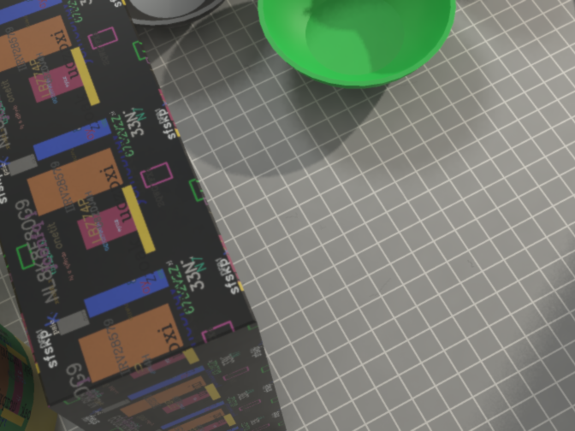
Input: distance camera the surface at (269,265)
(Unit: m)
Output: 0.478m
Input: How far is the surface at (139,375) located from the surface at (121,312)? (Unit: m)
Output: 0.020m
Input: Please compare the surface at (91,1) and the surface at (139,375) and say which is nearer to the camera.
Output: The surface at (139,375)
Input: what depth is the surface at (536,271) at
(Unit: m)
Output: 0.469m
Input: The surface at (21,126): more than 0.2m from the lens or not? Yes or no?
Output: Yes
Input: How far away does the surface at (129,140) sit from the point where this was shot? (Unit: m)
Output: 0.283m
Input: Tell me if the surface at (121,312) is beyond 0.43m from the camera. Yes or no?
Output: No
Input: How far is the surface at (536,271) away from the surface at (21,126)? (Unit: m)
Output: 0.296m
